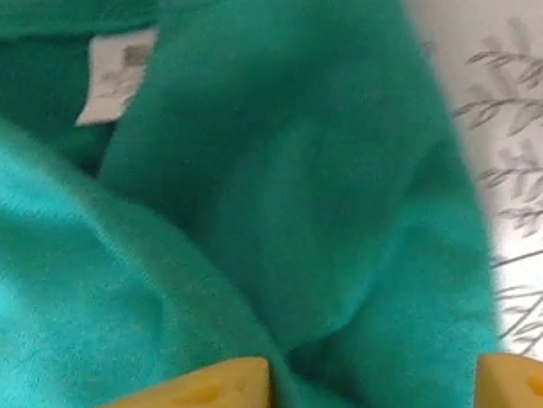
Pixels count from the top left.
Q1. What distance is point (153, 205) from the camera at?
A1. From where the picture was taken, point (153, 205) is about 0.132 metres away.

Q2. What is the depth value of point (243, 376)?
A2. Looking through the camera, point (243, 376) is about 0.087 metres away.

Q3. Of point (250, 89) and the white neck tag located at (116, 75), which one is farther from the camera?
A3. Between point (250, 89) and the white neck tag located at (116, 75), the one that lies farther from the camera is the white neck tag located at (116, 75).

Q4. camera to point (465, 207) distance pls
A4. The z-distance from the camera to point (465, 207) is 0.125 metres.

Q5. Could you estimate how far point (132, 52) is from the camera?
A5. By my estimate, point (132, 52) is 0.145 metres from the camera.

Q6. Is distance camera to point (349, 262) smaller than 0.09 metres? Reply YES or NO.
A6. NO

Q7. Let me know the depth of point (351, 334).
A7. In camera coordinates, point (351, 334) has a depth of 0.130 metres.

Q8. In three-dimensional space, how far apart are point (132, 52) and the white neck tag located at (116, 75)?
A8. The direct distance between point (132, 52) and the white neck tag located at (116, 75) works out to 0.006 metres.

